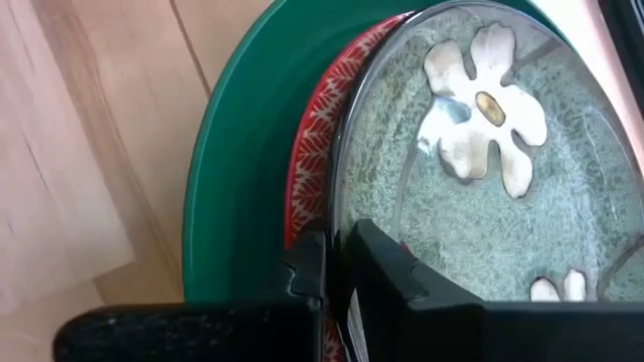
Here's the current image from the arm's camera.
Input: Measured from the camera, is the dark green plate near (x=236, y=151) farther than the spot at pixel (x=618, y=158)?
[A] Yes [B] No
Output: B
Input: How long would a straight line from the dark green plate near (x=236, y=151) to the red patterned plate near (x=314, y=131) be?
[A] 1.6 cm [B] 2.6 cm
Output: B
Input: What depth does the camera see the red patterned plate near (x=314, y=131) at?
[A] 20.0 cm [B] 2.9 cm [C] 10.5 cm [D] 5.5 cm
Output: C
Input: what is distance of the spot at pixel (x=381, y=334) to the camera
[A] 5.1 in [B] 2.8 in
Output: B
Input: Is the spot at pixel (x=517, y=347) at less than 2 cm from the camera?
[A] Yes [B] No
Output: B
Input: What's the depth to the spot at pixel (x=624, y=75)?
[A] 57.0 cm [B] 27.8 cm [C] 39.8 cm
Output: B
